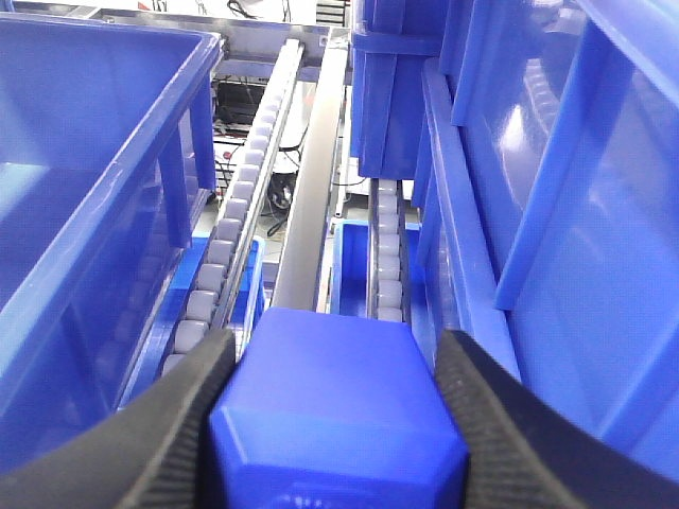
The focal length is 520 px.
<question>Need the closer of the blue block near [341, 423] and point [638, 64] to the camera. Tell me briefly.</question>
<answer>The blue block near [341, 423] is closest.</answer>
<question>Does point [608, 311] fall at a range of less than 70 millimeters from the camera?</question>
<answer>no</answer>
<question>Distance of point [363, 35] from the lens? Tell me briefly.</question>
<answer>Roughly 505 millimeters from the viewpoint.</answer>
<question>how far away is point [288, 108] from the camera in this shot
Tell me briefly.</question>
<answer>I'd say 788 millimeters.</answer>
